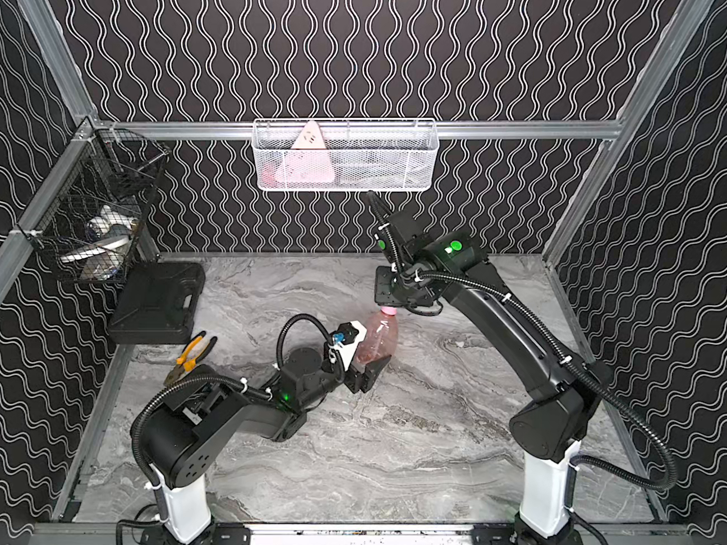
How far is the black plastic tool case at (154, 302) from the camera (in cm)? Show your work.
Actual span ≈ 19.1 cm
Edges: (115, 302), (194, 302)
Span in the image = 194 − 115 = 79 px
Focal length ≈ 420 px
Distance = focal length × actual span ÷ span in the image = 420 × 19.1 ÷ 79 = 101.5 cm
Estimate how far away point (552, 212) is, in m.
1.155
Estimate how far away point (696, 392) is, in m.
0.754
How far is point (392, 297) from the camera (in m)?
0.717
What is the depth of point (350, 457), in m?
0.870
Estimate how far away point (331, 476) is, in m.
0.845
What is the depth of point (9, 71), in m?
0.722
